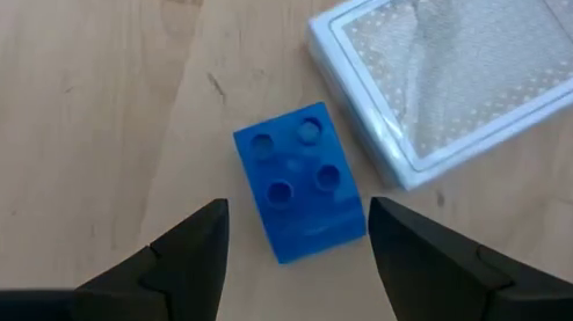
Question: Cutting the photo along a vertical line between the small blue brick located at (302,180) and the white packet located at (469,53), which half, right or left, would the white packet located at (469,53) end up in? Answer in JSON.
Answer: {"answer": "right"}

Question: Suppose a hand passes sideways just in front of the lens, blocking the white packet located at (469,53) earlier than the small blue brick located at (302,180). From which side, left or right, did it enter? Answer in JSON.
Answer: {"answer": "right"}

